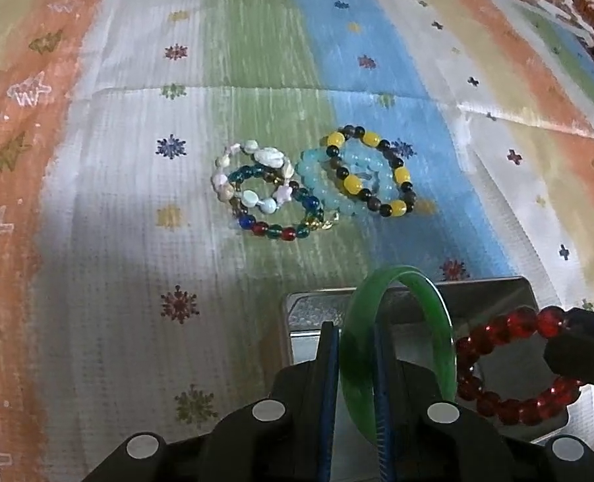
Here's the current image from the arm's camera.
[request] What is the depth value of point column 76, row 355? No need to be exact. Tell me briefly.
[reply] Point column 76, row 355 appears at a camera distance of 0.19 meters.
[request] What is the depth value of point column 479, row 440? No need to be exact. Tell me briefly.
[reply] Point column 479, row 440 appears at a camera distance of 0.07 meters.
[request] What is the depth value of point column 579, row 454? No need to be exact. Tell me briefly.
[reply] Point column 579, row 454 appears at a camera distance of 0.05 meters.
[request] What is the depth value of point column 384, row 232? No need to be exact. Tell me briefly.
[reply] Point column 384, row 232 appears at a camera distance of 0.29 meters.
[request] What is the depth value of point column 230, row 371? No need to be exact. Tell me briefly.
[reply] Point column 230, row 371 appears at a camera distance of 0.21 meters.
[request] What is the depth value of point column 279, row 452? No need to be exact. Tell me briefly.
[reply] Point column 279, row 452 appears at a camera distance of 0.07 meters.
